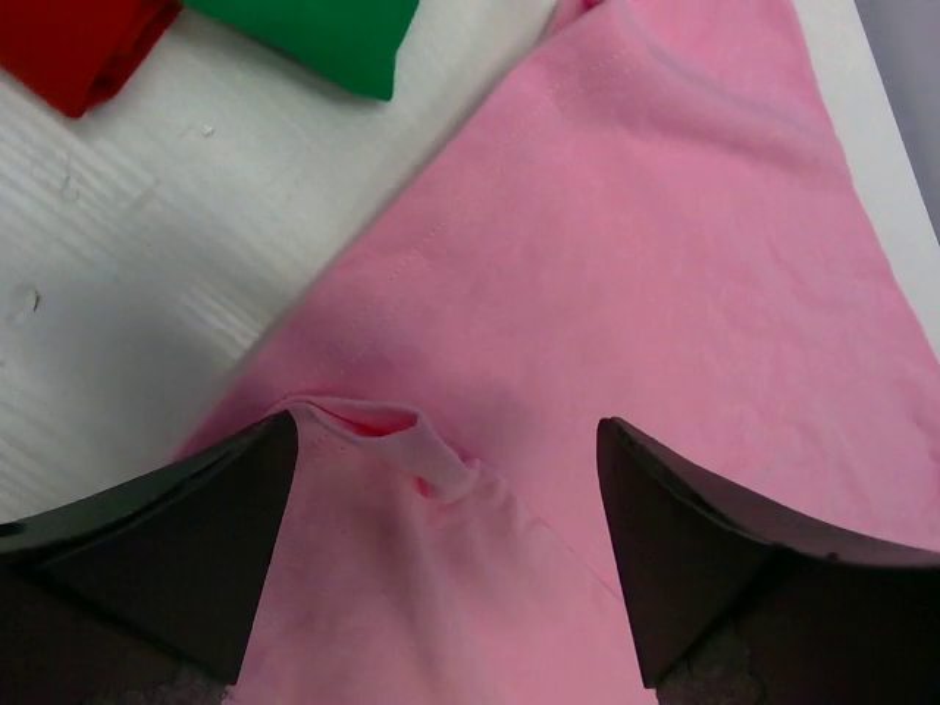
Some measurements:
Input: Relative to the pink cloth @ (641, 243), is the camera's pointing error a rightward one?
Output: No.
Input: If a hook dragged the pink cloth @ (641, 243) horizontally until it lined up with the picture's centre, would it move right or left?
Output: Left.
